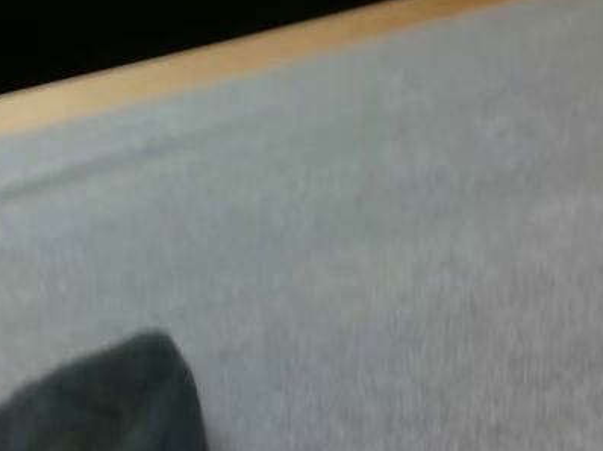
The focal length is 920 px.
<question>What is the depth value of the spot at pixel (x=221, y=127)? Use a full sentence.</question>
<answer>The range from the camera to the spot at pixel (x=221, y=127) is 57.2 centimetres.</answer>
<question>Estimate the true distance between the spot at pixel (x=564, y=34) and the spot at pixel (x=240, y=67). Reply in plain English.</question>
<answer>Straight-line distance, the spot at pixel (x=564, y=34) to the spot at pixel (x=240, y=67): 21.3 centimetres.</answer>
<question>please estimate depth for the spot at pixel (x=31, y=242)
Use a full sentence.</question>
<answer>By my estimate, the spot at pixel (x=31, y=242) is 51.3 centimetres from the camera.</answer>
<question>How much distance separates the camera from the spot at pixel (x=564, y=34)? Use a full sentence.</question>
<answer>Relative to the camera, the spot at pixel (x=564, y=34) sits at a depth of 61.1 centimetres.</answer>
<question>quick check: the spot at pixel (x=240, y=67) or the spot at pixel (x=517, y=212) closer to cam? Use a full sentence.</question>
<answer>In the comparison between the spot at pixel (x=240, y=67) and the spot at pixel (x=517, y=212), the closer to the camera is the spot at pixel (x=517, y=212).</answer>
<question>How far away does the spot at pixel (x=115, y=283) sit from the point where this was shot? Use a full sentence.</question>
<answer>The spot at pixel (x=115, y=283) has a depth from the camera of 48.6 centimetres.</answer>
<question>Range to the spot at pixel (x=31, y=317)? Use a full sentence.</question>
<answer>By my estimate, the spot at pixel (x=31, y=317) is 47.4 centimetres from the camera.</answer>
